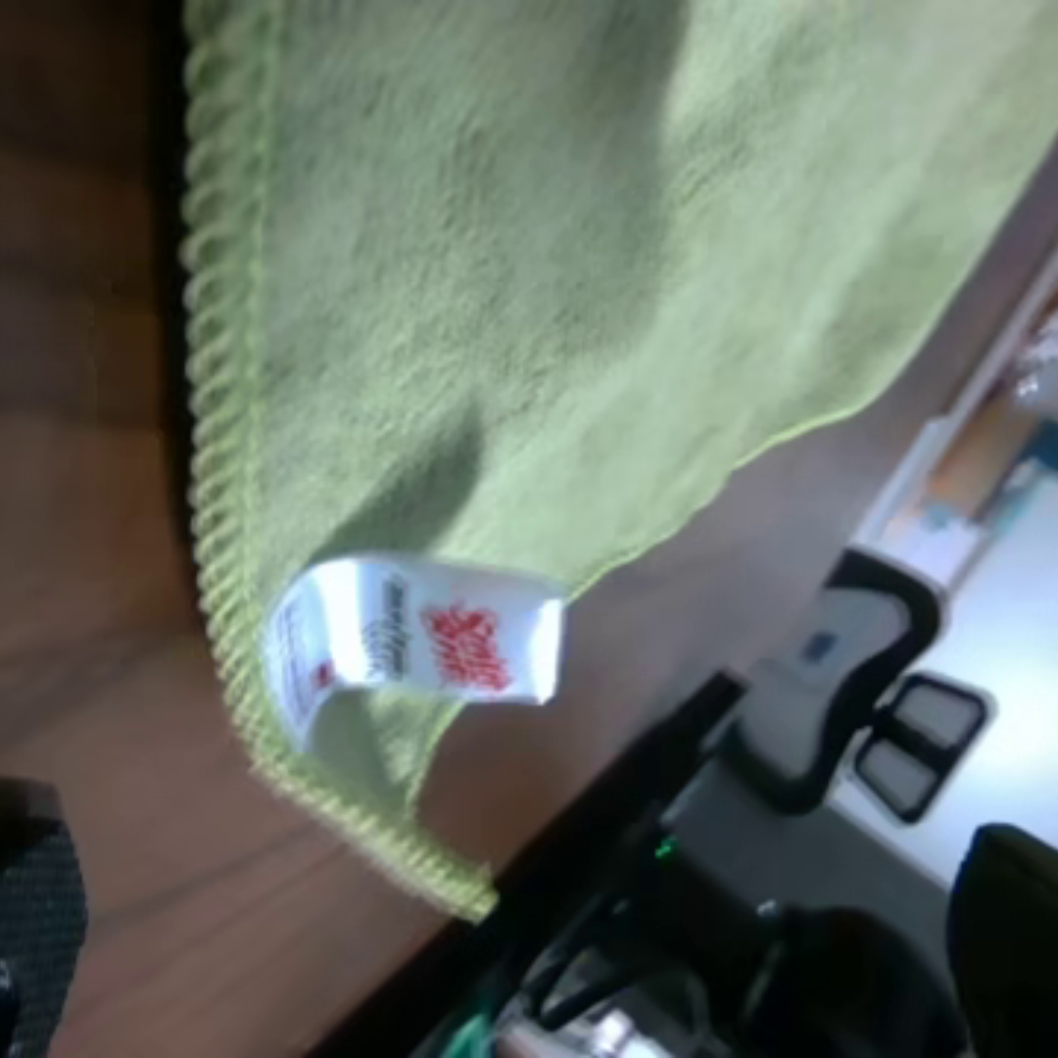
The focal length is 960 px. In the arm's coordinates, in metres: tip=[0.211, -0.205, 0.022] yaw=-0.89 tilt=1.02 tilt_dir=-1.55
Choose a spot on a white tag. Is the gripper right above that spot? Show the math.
White tag: at (389, 618)
Spot straight below the gripper: (300, 709)
Gap right in the image ~ 0.012 m
Gap up in the image ~ 0.004 m
Image right, in the arm's axes = (cos(yaw), sin(yaw)) = (cos(-0.89), sin(-0.89)) = (0.629, -0.777)
Image up, in the arm's axes = (-sin(yaw), cos(yaw)) = (0.777, 0.629)
Move = gap right * image right + gap up * image up = 0.012 * (0.629, -0.777) + 0.004 * (0.777, 0.629) = (0.011, -0.007) m
Goal = tip + move = (0.211, -0.205) + (0.011, -0.007) = (0.222, -0.212) m
Length of the move = sqrt(0.011**2 + (-0.007)**2) = 0.013 m
Lined up (within 0.02 m)? 0.013 < 0.02, so yes
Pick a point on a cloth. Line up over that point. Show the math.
Cloth: at (592, 224)
Spot straight below the gripper: (300, 709)
Gap right in the image ~ 0.061 m
Gap up in the image ~ 0.023 m
Image right, in the arm's axes = (cos(yaw), sin(yaw)) = (cos(-0.89), sin(-0.89)) = (0.629, -0.777)
Image up, in the arm's axes = (-sin(yaw), cos(yaw)) = (0.777, 0.629)
Move = gap right * image right + gap up * image up = 0.061 * (0.629, -0.777) + 0.023 * (0.777, 0.629) = (0.056, -0.033) m
Goal = tip + move = (0.211, -0.205) + (0.056, -0.033) = (0.267, -0.238) m
Length of the move = sqrt(0.056**2 + (-0.033)**2) = 0.065 m
Lined up to begin with (within 0.02 m)? 0.065 >= 0.02, so no
